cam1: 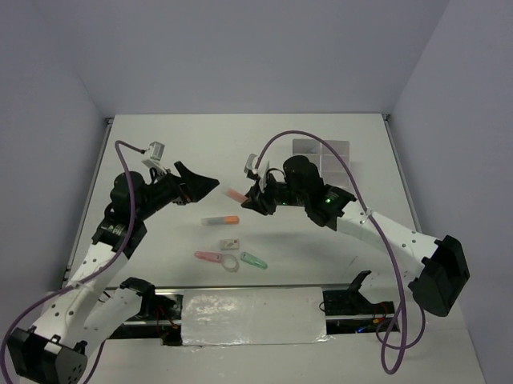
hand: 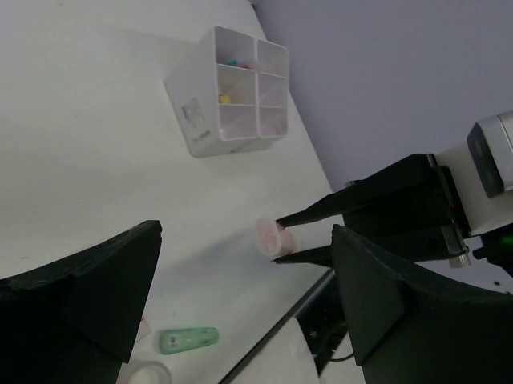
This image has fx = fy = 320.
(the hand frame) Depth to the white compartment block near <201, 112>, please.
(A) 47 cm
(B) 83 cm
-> A
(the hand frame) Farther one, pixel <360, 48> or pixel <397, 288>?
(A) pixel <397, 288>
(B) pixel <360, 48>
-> B
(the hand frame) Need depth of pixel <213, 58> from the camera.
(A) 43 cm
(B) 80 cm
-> A
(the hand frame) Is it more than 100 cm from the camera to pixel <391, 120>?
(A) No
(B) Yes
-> A
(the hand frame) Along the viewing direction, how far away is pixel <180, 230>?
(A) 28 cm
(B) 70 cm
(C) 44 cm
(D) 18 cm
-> C
